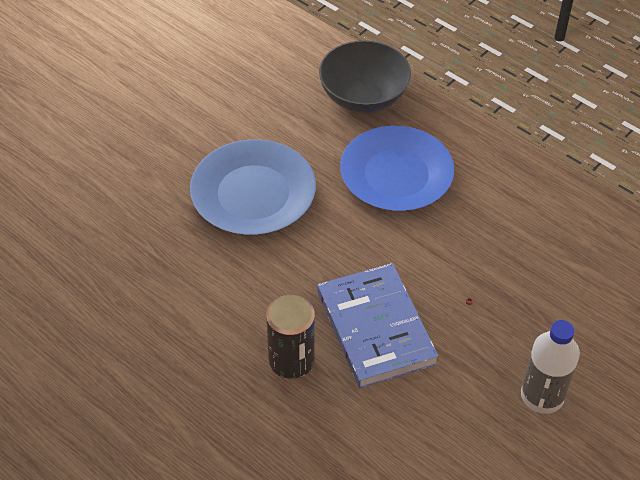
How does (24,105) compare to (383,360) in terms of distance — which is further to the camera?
(24,105)

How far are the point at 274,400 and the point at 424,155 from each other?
0.519 metres

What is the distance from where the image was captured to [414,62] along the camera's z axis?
3068 mm

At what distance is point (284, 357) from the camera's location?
1575mm

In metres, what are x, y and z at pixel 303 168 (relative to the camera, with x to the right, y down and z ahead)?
(-0.027, -0.116, 1.849)

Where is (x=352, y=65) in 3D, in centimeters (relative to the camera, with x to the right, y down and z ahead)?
(5.7, -30.7, 199.6)

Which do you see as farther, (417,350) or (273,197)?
(273,197)

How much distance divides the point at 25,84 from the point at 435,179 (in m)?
0.740

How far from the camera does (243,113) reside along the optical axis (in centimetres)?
195.0

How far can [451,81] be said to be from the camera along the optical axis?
119.03 inches

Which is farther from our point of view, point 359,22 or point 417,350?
point 359,22

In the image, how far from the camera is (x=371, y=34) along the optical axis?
3137 mm

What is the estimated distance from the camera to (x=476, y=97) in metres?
2.987

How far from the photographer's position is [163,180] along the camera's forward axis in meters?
1.855

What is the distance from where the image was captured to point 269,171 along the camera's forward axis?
1.862 metres

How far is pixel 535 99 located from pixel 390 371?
61.06 inches

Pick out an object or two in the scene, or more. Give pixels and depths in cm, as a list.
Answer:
- can [291,336]: 153.2 cm
- bottle [550,368]: 150.1 cm

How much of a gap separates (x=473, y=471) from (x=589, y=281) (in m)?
0.378
